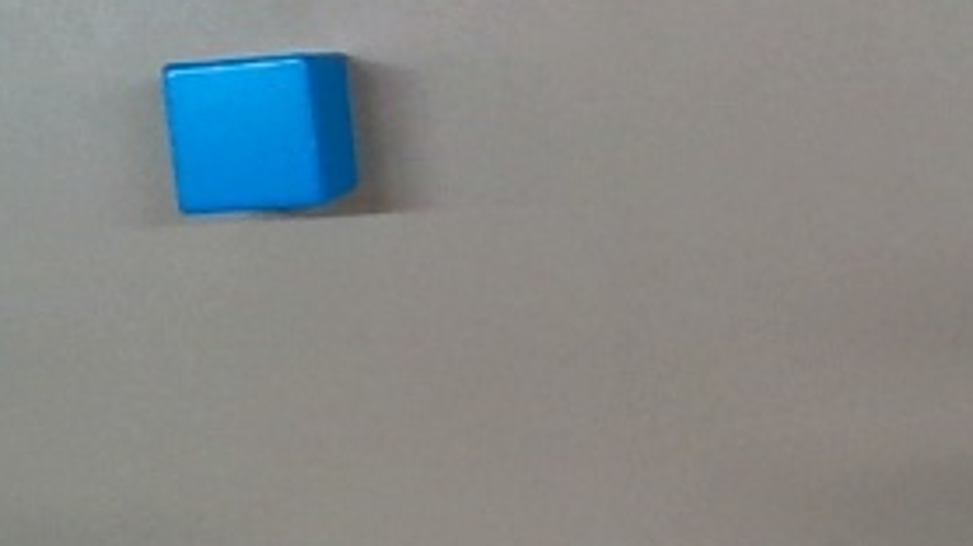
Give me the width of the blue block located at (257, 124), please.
5.9cm
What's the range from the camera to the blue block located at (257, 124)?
44.4cm
